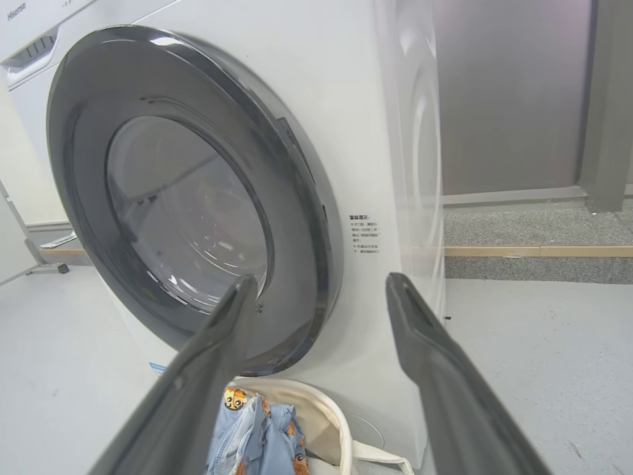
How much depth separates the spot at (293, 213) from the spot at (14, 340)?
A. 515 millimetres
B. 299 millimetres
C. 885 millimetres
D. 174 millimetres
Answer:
C
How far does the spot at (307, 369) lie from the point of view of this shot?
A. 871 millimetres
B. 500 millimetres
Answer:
B
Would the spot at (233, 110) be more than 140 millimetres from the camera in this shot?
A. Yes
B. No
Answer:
A
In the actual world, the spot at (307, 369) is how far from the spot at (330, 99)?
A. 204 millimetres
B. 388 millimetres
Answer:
B
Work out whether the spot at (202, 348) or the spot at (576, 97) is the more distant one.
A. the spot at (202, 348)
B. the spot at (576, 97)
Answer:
B
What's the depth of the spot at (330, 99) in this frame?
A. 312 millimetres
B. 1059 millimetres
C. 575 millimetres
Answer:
A
